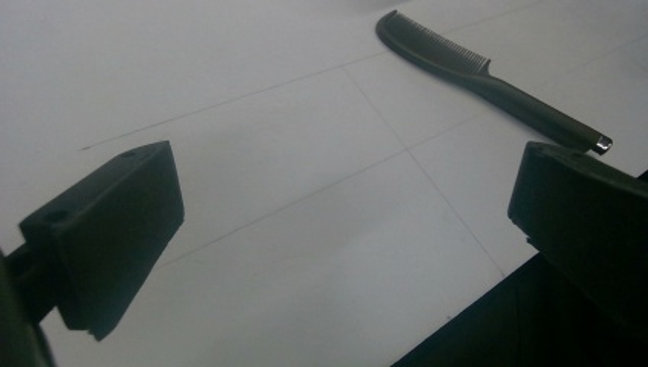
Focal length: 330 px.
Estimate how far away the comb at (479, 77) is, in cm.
27.2
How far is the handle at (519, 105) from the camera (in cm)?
25.4
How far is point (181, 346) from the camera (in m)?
0.17
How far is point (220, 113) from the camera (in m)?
0.24
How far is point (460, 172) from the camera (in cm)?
24.8
